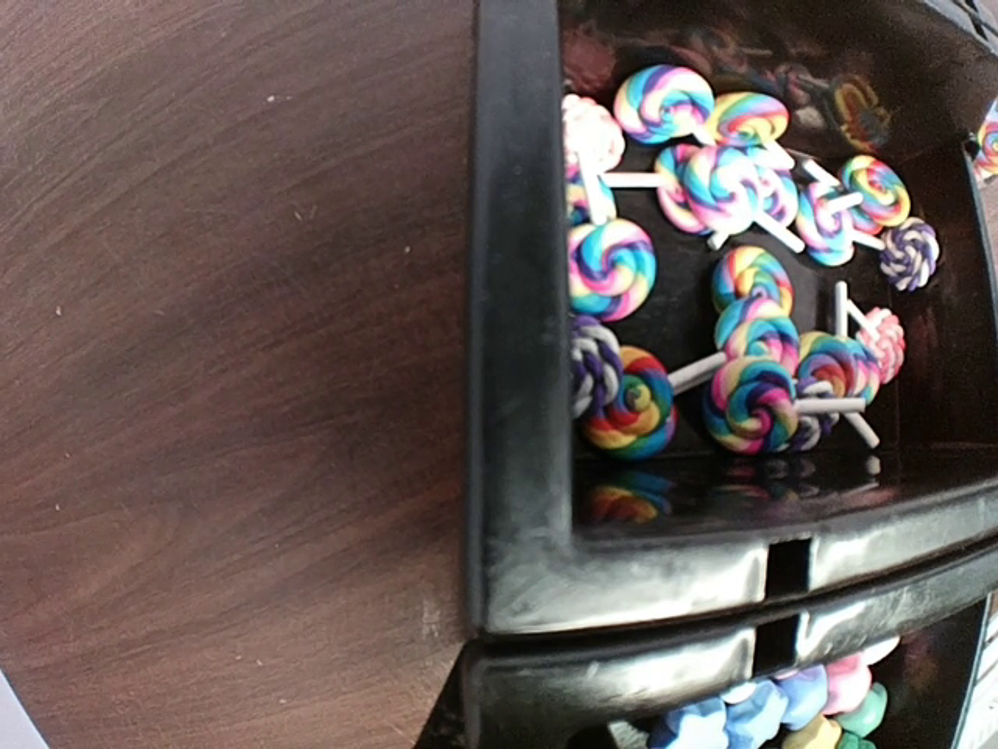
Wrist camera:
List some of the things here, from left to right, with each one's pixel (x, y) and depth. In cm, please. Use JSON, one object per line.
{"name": "black plastic bin", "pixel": [562, 536], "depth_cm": 4.6}
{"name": "black plastic bin", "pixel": [563, 693], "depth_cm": 4.5}
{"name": "rainbow swirl lollipop", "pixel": [577, 200], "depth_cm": 12.0}
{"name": "purple white swirl lollipop", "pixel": [596, 367], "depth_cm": 11.5}
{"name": "rainbow swirl lollipop", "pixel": [612, 264], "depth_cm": 12.1}
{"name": "rainbow swirl lollipop", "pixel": [640, 423], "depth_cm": 12.0}
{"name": "rainbow swirl lollipop", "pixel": [660, 103], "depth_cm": 12.0}
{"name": "rainbow swirl lollipop", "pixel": [671, 163], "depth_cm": 13.0}
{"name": "rainbow swirl lollipop", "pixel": [722, 186], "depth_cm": 12.5}
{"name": "rainbow swirl lollipop", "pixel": [738, 119], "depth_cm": 12.5}
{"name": "rainbow swirl lollipop", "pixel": [743, 311], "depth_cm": 12.5}
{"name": "rainbow swirl lollipop", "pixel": [747, 270], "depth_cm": 13.0}
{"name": "rainbow swirl lollipop", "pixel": [749, 408], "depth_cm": 12.0}
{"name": "rainbow swirl lollipop", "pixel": [777, 339], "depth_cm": 12.6}
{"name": "rainbow swirl lollipop", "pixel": [828, 234], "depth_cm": 13.8}
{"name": "rainbow swirl lollipop", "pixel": [884, 337], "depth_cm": 14.0}
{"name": "rainbow swirl lollipop", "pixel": [886, 202], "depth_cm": 13.5}
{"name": "purple white swirl lollipop", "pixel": [909, 258], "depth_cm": 13.5}

